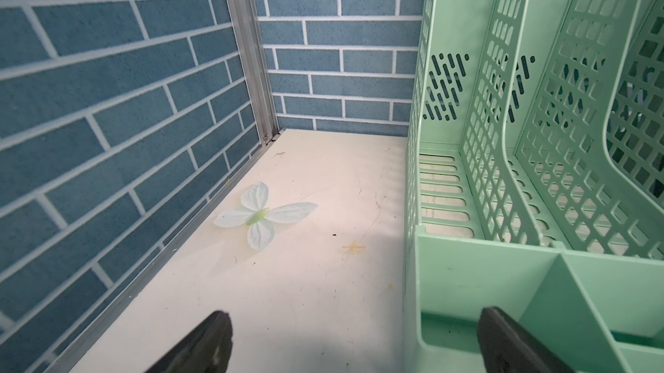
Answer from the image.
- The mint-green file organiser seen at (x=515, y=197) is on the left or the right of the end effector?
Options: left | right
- right
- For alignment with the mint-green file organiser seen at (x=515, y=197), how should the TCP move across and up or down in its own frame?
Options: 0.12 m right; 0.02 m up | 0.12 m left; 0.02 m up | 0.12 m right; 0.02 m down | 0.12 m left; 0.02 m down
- 0.12 m right; 0.02 m down
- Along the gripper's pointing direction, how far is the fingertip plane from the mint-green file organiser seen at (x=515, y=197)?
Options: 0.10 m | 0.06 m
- 0.10 m
